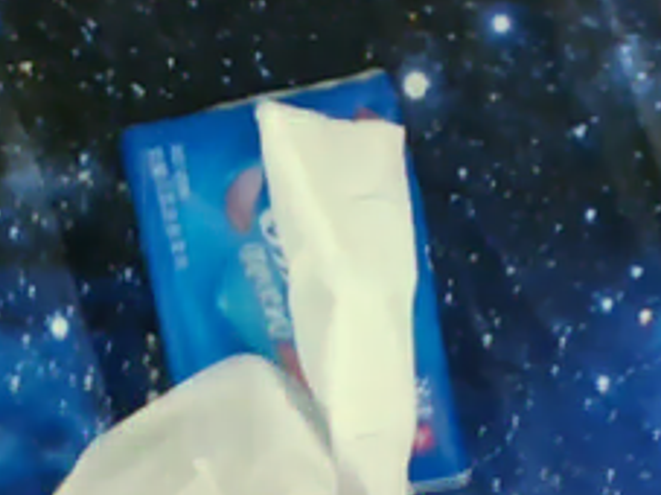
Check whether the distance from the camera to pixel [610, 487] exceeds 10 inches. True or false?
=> True.
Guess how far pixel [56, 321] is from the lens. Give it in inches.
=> 18.9
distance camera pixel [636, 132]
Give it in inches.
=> 19.3
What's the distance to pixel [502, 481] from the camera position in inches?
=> 19.2
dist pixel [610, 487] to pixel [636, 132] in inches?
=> 5.2
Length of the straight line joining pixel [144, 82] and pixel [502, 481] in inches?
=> 7.8
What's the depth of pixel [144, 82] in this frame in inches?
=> 19.0
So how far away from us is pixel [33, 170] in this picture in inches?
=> 18.9
